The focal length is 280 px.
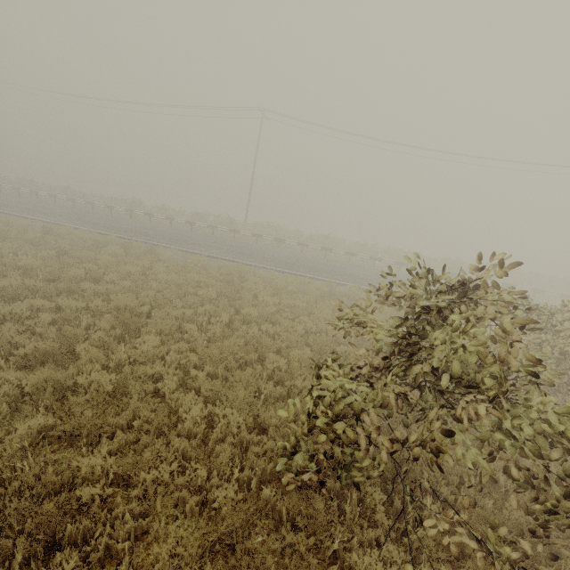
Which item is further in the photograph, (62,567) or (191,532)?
(191,532)

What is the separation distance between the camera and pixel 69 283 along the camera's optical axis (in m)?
8.91

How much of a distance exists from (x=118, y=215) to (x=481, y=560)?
32.2 metres

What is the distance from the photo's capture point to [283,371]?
651 centimetres

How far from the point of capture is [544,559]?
3404mm

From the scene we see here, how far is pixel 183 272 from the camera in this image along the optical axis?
41.9 ft

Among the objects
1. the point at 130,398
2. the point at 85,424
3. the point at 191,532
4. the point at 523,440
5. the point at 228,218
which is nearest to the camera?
the point at 523,440

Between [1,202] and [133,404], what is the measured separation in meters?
26.6

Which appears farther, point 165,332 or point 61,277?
point 61,277

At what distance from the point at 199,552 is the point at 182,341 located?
466 cm

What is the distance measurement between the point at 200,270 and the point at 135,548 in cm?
1165

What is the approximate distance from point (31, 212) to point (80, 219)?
324 cm

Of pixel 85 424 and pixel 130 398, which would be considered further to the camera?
pixel 130 398

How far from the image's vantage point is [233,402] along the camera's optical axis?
5.40 m

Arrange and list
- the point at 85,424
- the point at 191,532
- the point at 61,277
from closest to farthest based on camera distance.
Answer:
1. the point at 191,532
2. the point at 85,424
3. the point at 61,277

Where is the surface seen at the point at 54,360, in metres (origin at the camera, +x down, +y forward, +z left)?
(1.60, 6.06, 4.90)

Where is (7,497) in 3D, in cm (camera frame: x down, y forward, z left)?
(230, 308, 300)

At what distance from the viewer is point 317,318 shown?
10562 millimetres

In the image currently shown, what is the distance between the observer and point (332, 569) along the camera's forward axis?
3.52m

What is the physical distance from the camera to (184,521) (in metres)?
3.75

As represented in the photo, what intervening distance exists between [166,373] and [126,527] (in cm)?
316

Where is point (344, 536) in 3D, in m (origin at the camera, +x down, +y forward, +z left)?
(3.34, 3.79, -0.79)

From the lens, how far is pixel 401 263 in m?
22.7
